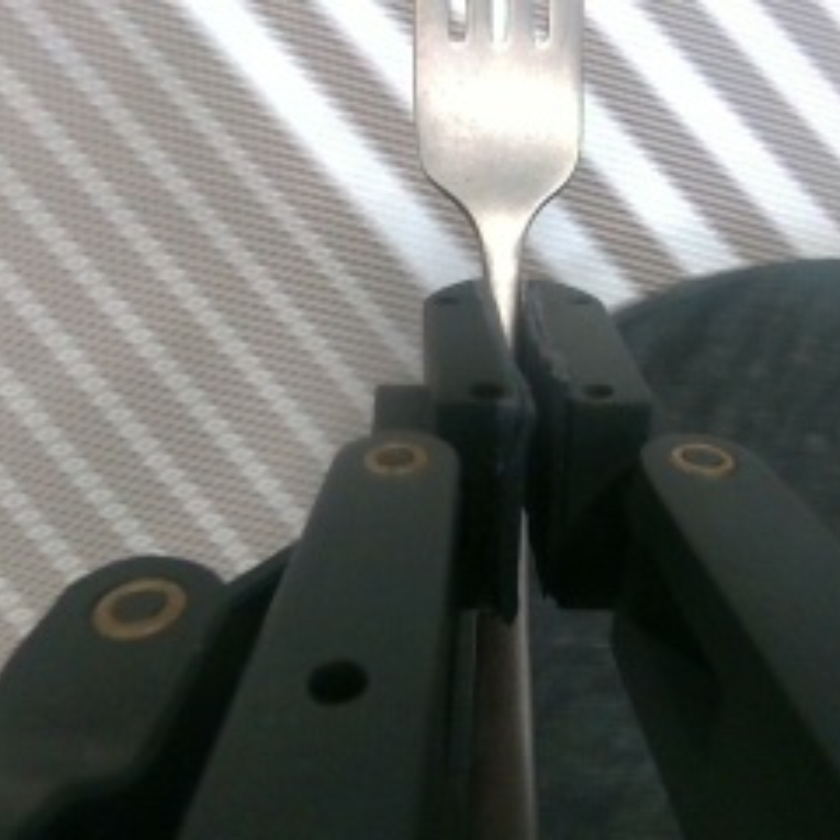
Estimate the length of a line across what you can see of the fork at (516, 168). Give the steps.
Actual size ≈ 2.5 cm
Edge pixels: (423, 166), (573, 170)
Size in the image = sqrt((573 - 423)^2 + (170 - 166)^2) = 150 px
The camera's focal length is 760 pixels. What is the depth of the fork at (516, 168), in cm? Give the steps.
Distance = focal length * actual size / size in the image = 760 * 2.5 / 150 = 12.7 cm
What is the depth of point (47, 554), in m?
0.147
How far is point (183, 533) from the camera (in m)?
0.149
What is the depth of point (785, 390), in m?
0.143
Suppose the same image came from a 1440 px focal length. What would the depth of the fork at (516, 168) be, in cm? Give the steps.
Distance = focal length * actual size / size in the image = 1440 * 2.5 / 150 = 24.0 cm
